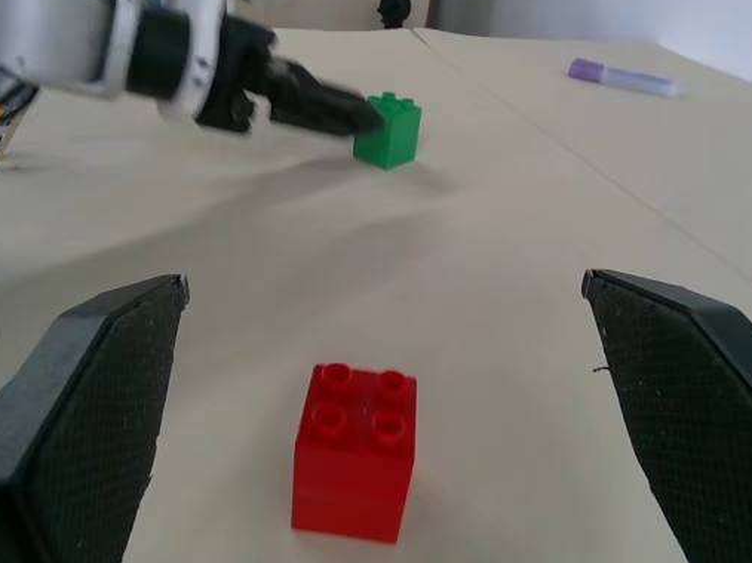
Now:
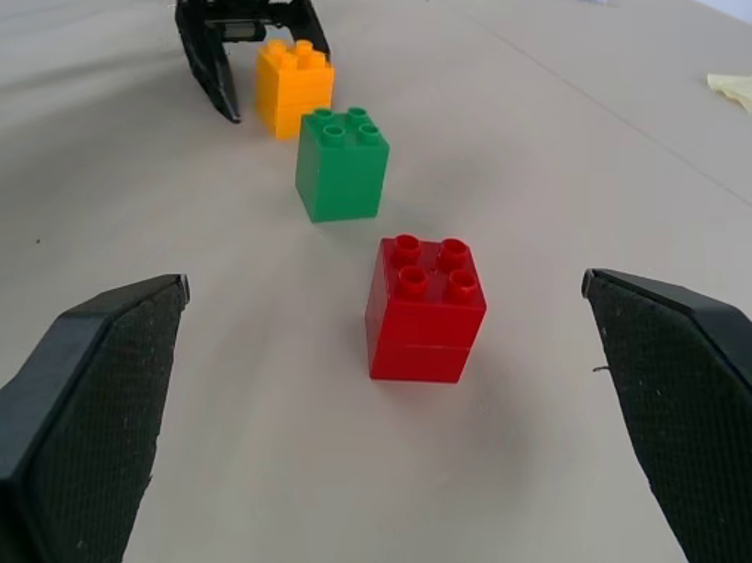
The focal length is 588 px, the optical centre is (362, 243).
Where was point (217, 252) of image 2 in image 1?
hidden
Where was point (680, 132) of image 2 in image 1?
[741, 240]
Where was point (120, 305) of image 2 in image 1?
on the gripper
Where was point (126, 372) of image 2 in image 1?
on the gripper
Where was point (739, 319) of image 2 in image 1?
on the gripper
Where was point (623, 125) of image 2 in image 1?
[673, 231]
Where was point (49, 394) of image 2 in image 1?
on the gripper
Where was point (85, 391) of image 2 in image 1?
on the gripper
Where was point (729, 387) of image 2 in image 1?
on the gripper
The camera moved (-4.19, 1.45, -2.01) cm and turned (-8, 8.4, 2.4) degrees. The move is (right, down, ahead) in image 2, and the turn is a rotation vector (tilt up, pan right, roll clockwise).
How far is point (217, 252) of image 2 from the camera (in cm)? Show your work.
Match in image 1: hidden, so can't triangulate
Depth by eye ≈ 23.2 cm
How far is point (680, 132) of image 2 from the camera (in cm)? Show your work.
Match in image 1: (741, 240)
Lens distortion: small
Corrected for the turn = (741, 240) rotated by (8, -8.4, -2.4) degrees = (630, 147)
Shift in x = 630 − 680 = -50 px
Pixels from centre = 630 − 362 = 268 px
Depth = (focal length × move right − pixels from centre × move ahead) ÷ shift = (588 × (-4.19) − 268 × (-2.01)) ÷ (-50) = (-2463.72 − (-538.68)) ÷ (-50) = -1925.04 ÷ (-50) = 38.5 cm
